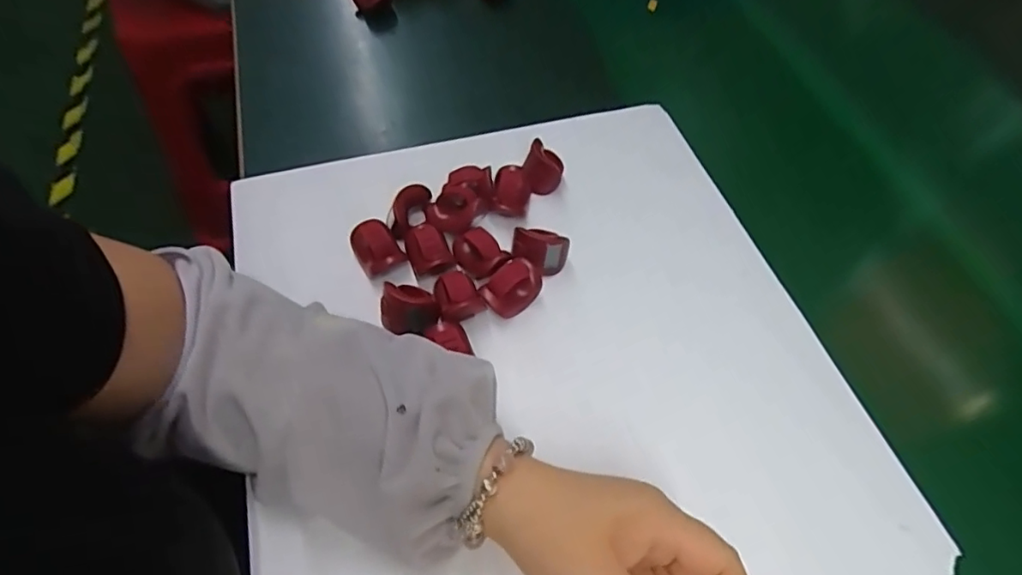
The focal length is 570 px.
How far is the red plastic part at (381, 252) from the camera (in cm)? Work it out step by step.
Opposite edges: (360, 222), (389, 270)
True span ≈ 3.9 cm
Apparent span = √((389 − 360)² + (270 − 222)²) = 56 px
Depth = focal length × true span / apparent span = 570 × 3.9 / 56 = 39.7 cm
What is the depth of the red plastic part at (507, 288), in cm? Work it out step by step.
Opposite edges: (534, 266), (491, 309)
True span ≈ 4.1 cm
Apparent span = √((534 − 491)² + (309 − 266)²) = 61 px
Depth = focal length × true span / apparent span = 570 × 4.1 / 61 = 38.3 cm
